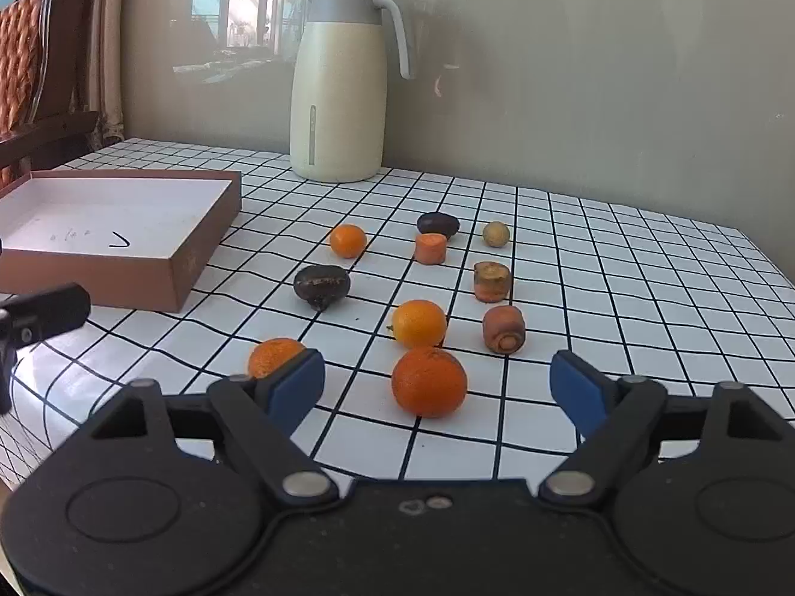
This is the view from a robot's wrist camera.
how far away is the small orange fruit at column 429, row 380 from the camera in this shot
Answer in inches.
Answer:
9.3 inches
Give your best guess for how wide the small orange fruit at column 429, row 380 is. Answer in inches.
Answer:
1.6 inches
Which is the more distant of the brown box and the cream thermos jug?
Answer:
the cream thermos jug
